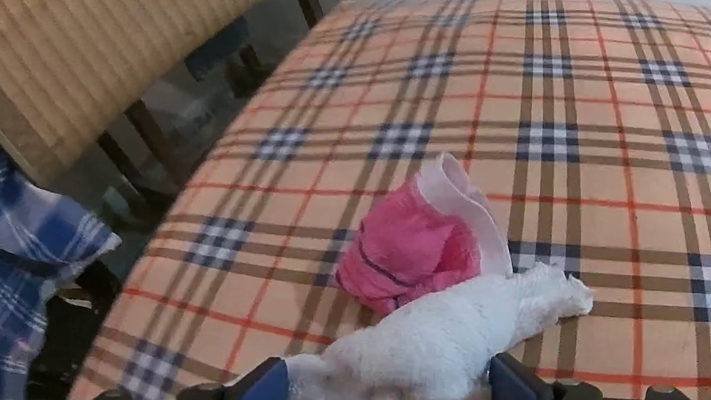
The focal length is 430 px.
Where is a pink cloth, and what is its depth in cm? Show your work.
Position in the image: (406, 254)
Edges: (347, 292), (488, 207)
Size in the image = √((488 − 347)² + (292 − 207)²) = 165 px
Physical size ≈ 7.5 cm
Distance from the camera = focal length × physical size ÷ size in the image = 430 × 7.5 ÷ 165 = 19.5 cm
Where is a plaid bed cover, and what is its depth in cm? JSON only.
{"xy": [617, 179], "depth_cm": 21.9}
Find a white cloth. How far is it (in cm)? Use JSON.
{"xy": [432, 347], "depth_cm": 12.5}
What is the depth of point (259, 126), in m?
0.34
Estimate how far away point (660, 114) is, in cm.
24.0
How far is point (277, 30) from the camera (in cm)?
113.8
